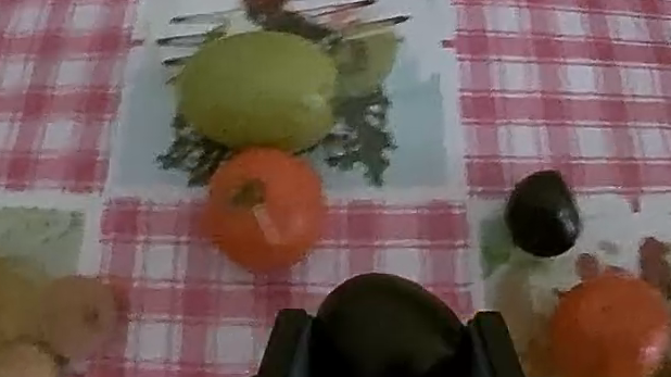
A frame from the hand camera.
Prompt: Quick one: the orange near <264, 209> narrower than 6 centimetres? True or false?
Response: true

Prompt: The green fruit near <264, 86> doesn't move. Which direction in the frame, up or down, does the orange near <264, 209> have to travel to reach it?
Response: up

